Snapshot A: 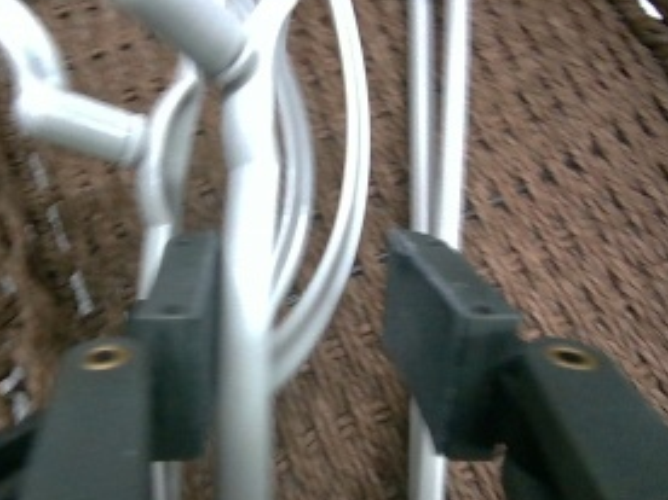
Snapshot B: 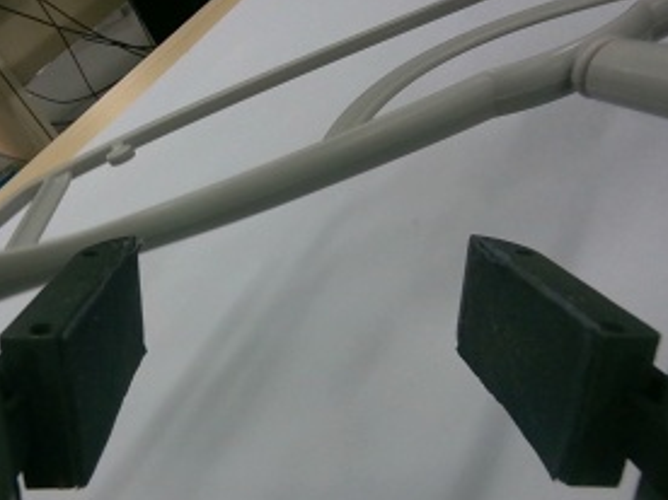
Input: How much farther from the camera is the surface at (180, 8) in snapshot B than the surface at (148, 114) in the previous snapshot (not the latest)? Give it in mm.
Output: 1189 mm
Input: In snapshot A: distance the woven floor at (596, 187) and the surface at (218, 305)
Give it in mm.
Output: roughly 168 mm
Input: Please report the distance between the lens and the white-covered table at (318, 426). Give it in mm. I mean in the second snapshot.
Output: roughly 222 mm
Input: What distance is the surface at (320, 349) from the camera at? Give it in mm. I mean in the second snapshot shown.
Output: roughly 245 mm
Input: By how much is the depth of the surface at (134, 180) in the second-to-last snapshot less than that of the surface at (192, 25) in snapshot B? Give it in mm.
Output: 385 mm
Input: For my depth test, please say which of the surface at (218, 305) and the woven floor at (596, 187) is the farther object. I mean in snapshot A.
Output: the woven floor at (596, 187)
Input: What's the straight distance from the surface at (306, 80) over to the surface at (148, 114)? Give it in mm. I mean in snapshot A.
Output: roughly 64 mm
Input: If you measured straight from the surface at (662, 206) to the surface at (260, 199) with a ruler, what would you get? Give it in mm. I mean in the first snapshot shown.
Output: roughly 172 mm
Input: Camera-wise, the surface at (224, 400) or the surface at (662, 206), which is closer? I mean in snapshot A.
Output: the surface at (224, 400)
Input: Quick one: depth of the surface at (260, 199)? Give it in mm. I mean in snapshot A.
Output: roughly 96 mm
